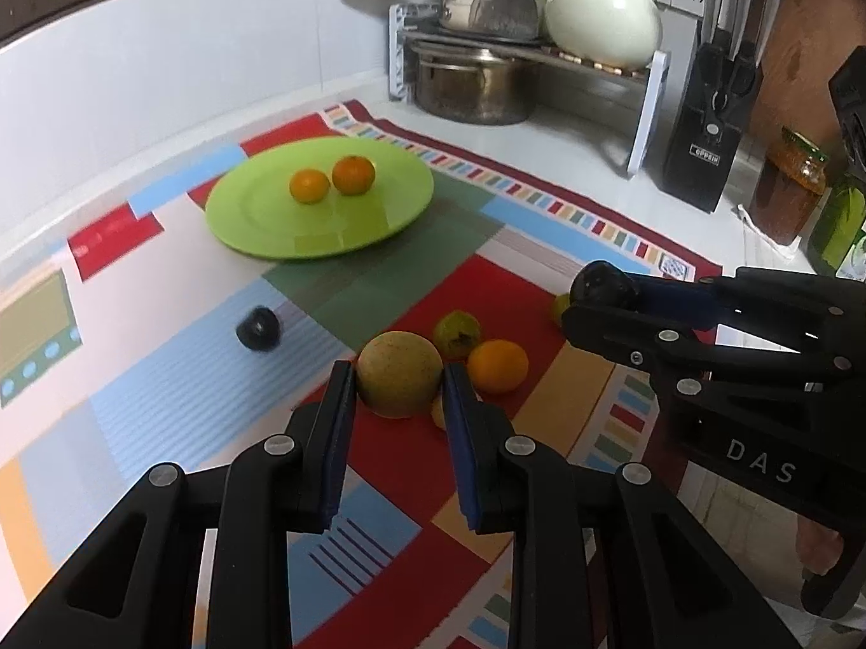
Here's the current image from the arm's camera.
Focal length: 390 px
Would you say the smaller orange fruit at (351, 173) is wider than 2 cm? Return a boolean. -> true
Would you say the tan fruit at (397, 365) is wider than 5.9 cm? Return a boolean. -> false
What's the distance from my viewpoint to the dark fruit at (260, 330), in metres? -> The camera is 0.230 m from the dark fruit at (260, 330).
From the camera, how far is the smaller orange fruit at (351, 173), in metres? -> The smaller orange fruit at (351, 173) sits about 0.356 m away.
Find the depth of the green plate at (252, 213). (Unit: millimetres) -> Roughly 350 mm from the viewpoint.
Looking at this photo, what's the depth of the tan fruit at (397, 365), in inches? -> I'd estimate 4.3 in.
